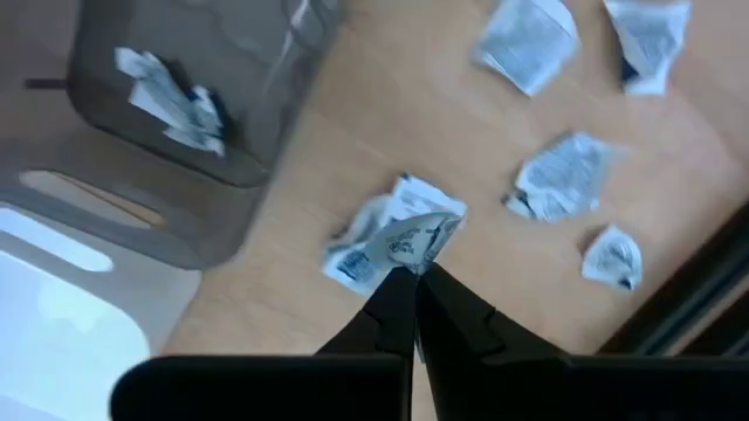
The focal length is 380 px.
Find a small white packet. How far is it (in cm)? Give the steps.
Position in the image: (612, 259)
Opposite edges: (588, 248), (641, 264)
Span in the image = √((641 − 588)² + (264 − 248)²) = 55 px
True span ≈ 3.5 cm
Distance from the camera = focal length × true span / span in the image = 380 × 3.5 / 55 = 24.2 cm
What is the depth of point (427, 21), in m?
0.199
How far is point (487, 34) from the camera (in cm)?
20.1
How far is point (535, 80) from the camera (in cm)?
20.7
